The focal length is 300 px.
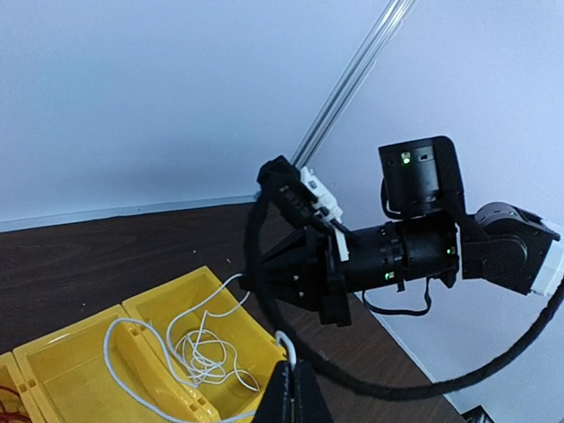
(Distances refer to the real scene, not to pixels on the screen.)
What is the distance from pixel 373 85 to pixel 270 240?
0.387 meters

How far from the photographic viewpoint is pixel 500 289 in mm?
442

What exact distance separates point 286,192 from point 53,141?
0.333 meters

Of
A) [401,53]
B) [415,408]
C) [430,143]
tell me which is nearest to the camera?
[430,143]

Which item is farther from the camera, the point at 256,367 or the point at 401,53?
the point at 401,53

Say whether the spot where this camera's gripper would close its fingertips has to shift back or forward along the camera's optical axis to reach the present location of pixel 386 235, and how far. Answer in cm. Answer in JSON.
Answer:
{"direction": "forward", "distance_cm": 15.1}

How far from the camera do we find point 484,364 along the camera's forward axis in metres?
0.462

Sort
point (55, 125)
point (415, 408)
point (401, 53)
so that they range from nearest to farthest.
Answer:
point (55, 125) < point (415, 408) < point (401, 53)

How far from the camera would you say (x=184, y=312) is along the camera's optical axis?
0.354 m

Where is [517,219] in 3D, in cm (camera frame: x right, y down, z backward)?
(17.7, -0.1, -18.3)

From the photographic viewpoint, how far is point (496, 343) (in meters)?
0.447

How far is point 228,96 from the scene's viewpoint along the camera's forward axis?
44.9cm

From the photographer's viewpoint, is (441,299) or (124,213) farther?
(441,299)

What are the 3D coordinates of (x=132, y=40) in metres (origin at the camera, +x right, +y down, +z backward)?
(-0.193, -0.221, -0.284)

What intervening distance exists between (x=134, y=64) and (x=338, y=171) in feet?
1.531

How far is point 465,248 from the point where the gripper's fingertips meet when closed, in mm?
175

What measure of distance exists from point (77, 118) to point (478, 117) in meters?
0.635

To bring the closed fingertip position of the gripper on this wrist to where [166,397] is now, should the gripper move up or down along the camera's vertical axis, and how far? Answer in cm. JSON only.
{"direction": "down", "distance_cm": 11.4}

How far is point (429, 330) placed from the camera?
53.8cm

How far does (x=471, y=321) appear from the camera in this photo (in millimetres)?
480

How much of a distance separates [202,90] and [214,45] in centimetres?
7.3

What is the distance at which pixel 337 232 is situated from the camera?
23.8cm

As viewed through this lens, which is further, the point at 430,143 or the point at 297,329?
the point at 297,329

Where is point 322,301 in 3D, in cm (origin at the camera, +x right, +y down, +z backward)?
(2.7, 6.6, -23.6)

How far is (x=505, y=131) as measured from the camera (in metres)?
0.411

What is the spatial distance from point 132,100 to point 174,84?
0.065m

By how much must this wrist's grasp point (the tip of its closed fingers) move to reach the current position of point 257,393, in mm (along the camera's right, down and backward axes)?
(-40, 157, -225)
